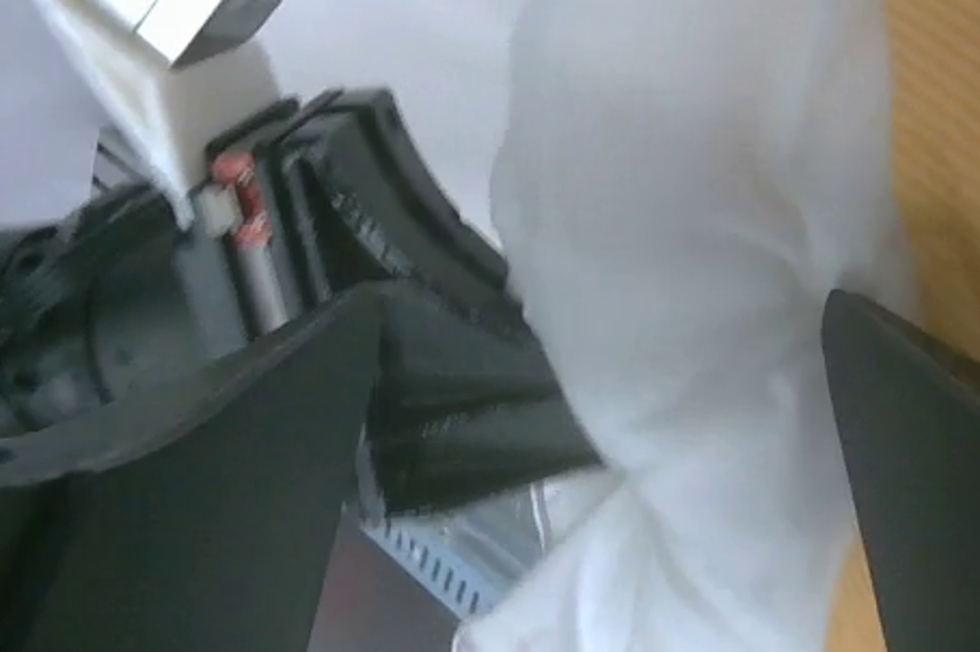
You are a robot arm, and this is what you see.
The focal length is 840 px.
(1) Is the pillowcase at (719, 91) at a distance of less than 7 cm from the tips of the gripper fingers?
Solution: Yes
